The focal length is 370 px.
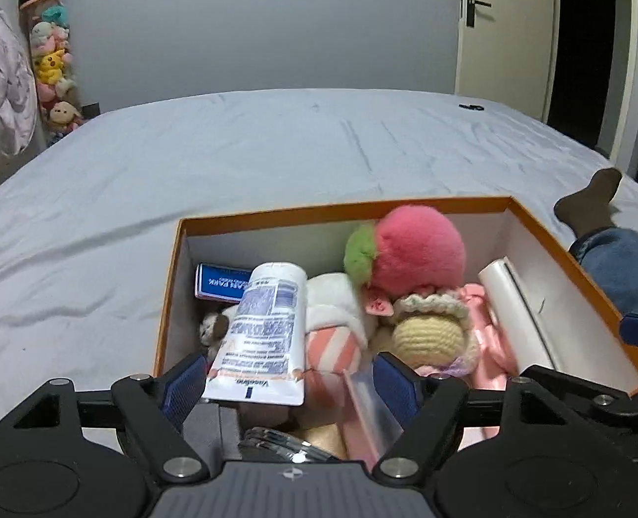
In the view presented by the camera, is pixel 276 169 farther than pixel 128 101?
No

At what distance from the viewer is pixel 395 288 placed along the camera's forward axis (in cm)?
26.2

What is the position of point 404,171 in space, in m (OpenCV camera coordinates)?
(0.149, -0.151, 0.614)

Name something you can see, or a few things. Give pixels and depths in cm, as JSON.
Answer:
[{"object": "pink-and-white striped plush", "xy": [333, 347], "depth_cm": 23.8}, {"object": "bed", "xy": [201, 159], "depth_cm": 64.4}, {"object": "orange-rimmed box", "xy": [582, 283], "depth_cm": 22.7}, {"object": "blue card packet", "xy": [218, 280], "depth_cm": 27.7}, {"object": "white Vaseline tube", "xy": [263, 331], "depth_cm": 22.7}]

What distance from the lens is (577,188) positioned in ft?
2.056

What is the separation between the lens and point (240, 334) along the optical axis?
0.225m

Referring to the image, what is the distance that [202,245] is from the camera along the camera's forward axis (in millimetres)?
279

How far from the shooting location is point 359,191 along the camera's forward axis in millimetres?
542

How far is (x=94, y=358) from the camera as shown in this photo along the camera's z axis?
277mm

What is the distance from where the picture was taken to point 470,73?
6.476ft

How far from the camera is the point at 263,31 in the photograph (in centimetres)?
185.0

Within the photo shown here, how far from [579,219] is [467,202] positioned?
34.6 cm

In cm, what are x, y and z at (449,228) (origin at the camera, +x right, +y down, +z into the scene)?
(9.7, -2.3, 26.2)

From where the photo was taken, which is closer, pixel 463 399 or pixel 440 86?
pixel 463 399

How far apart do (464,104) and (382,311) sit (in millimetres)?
1181

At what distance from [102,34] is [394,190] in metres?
2.226

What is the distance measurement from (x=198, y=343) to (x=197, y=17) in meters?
2.191

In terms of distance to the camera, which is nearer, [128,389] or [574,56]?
[128,389]
